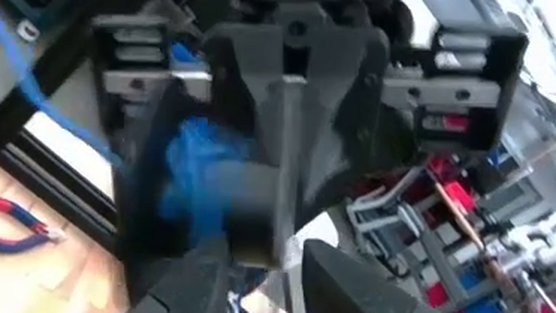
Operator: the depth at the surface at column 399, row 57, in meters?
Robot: It's about 0.21 m away.
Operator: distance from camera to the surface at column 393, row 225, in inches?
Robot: The camera is 148 in from the surface at column 393, row 225.
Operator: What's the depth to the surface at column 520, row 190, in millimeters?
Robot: Close to 4656 mm.
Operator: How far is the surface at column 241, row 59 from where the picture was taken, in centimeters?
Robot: The depth is 18 cm.
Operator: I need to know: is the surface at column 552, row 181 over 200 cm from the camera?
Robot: Yes
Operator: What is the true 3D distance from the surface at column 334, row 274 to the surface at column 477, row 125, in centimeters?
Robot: Close to 16 cm.
